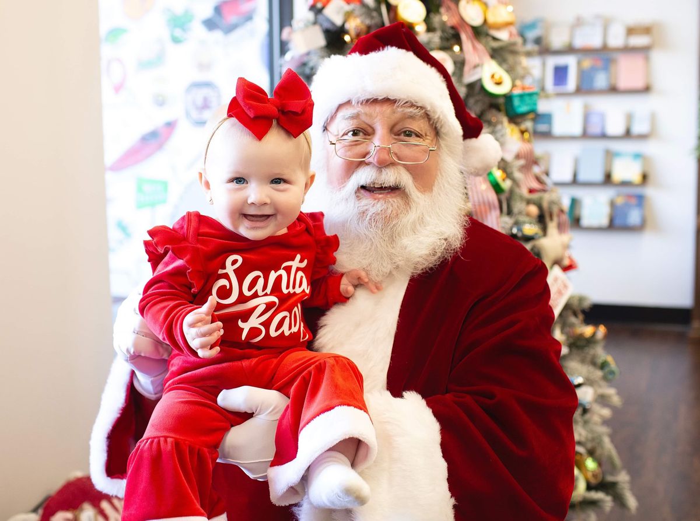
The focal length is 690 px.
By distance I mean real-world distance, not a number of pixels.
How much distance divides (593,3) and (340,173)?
19.7 feet

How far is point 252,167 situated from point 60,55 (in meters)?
1.10

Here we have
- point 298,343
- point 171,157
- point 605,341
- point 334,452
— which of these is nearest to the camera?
point 334,452

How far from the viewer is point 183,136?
11.4ft

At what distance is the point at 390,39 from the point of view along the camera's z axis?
1866mm

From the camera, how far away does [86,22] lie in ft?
7.09

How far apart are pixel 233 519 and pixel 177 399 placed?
42 centimetres

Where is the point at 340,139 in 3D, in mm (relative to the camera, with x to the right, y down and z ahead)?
(-24, -300, 1711)

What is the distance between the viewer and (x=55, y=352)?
82.4 inches

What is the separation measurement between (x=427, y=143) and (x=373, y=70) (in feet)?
0.76

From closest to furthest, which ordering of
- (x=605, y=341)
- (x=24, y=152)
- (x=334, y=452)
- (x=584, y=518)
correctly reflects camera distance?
1. (x=334, y=452)
2. (x=24, y=152)
3. (x=584, y=518)
4. (x=605, y=341)

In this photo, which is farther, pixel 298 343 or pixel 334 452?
pixel 298 343

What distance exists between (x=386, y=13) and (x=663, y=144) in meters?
4.97

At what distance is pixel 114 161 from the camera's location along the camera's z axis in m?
3.17

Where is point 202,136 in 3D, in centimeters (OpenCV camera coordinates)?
(-30, -25, 138)

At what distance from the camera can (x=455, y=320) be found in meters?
1.58

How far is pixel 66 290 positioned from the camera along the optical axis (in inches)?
83.5

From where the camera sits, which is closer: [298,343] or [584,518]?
[298,343]

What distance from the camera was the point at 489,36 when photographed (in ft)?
9.23

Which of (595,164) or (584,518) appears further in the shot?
(595,164)

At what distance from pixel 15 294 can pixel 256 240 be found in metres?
0.91

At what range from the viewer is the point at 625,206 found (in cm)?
679

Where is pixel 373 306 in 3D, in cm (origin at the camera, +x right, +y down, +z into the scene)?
(6, 11, 167)
